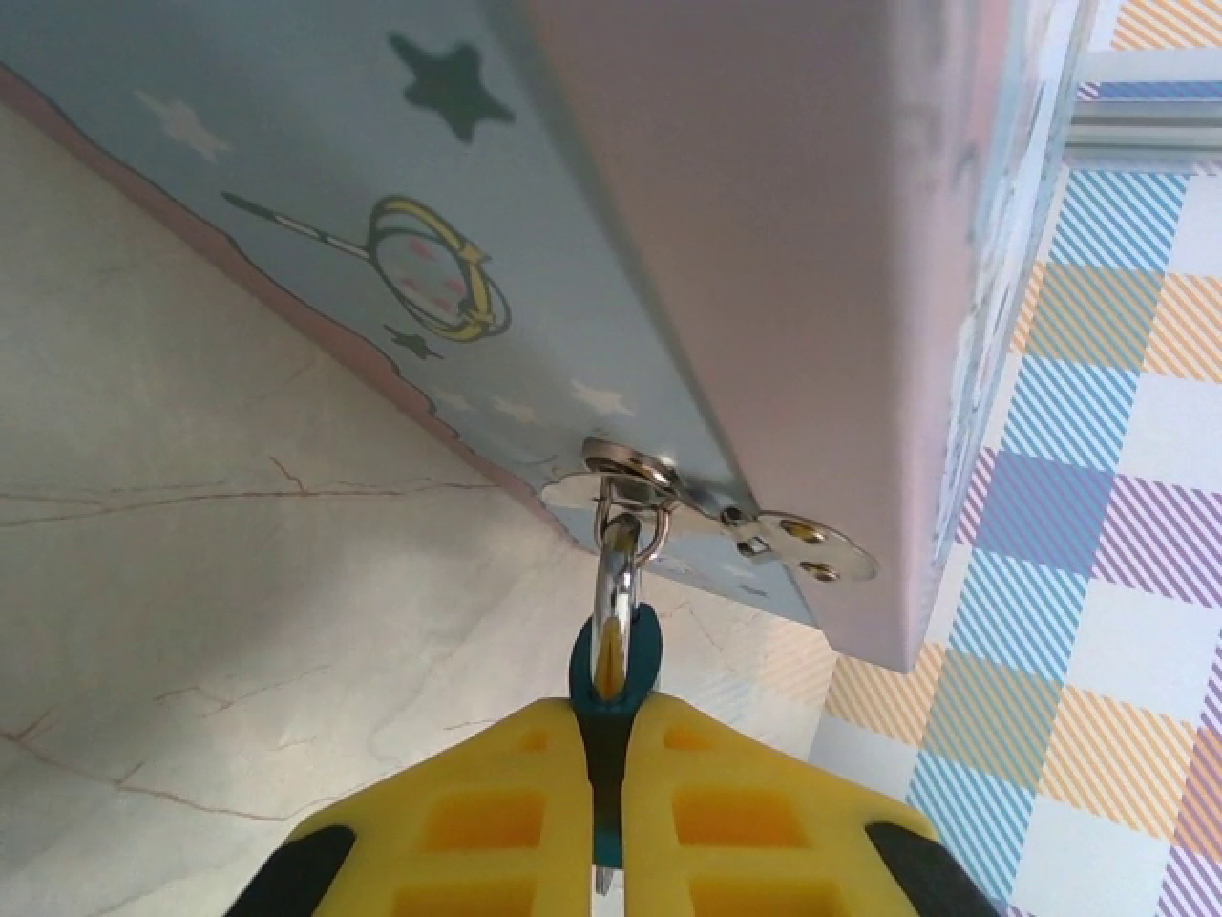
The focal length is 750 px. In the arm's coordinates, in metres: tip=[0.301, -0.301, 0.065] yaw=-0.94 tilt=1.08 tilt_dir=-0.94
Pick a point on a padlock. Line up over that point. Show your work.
Padlock: at (611, 690)
Where the gripper would land: (343, 638)
Error right in the image: about -0.002 m
Error up in the image: about 0.010 m (measured parallel to the ground, though from here the point appears below the landing spot)
Image right, in the arm's axes = (cos(yaw), sin(yaw)) = (cos(-0.94), sin(-0.94)) = (0.590, -0.808)
Image up, in the arm's axes = (-sin(yaw), cos(yaw)) = (0.808, 0.590)
Move = error right * image right + error up * image up = -0.002 * (0.590, -0.808) + 0.010 * (0.808, 0.590) = (0.007, 0.008) m
New position = tip + move = (0.301, -0.301) + (0.007, 0.008) = (0.308, -0.293) m
Length of the move = sqrt(0.007^2 + 0.008^2) = 0.011 m
Lined up to begin with (within 0.02 m)? 0.011 < 0.02, so yes
